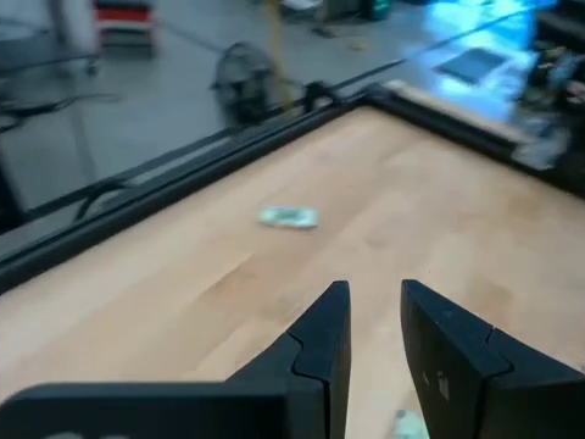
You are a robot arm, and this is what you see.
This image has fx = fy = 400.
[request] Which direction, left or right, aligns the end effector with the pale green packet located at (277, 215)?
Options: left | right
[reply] left
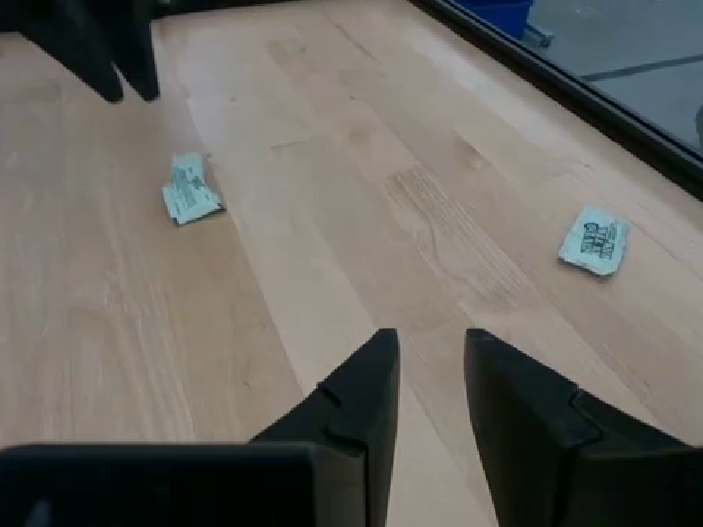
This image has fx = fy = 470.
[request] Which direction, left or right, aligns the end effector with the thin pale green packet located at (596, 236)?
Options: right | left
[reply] right
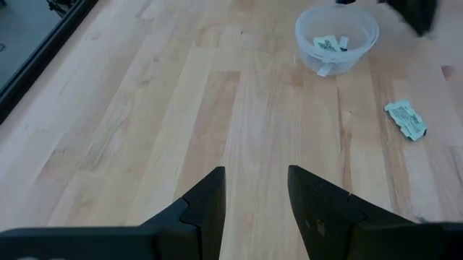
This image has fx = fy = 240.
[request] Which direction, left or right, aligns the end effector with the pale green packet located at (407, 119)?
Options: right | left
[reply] right
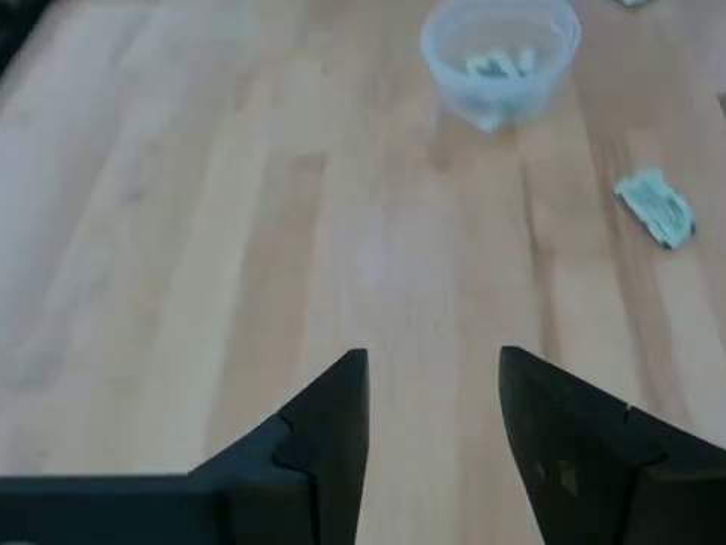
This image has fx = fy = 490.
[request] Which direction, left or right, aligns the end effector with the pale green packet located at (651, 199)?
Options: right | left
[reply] right
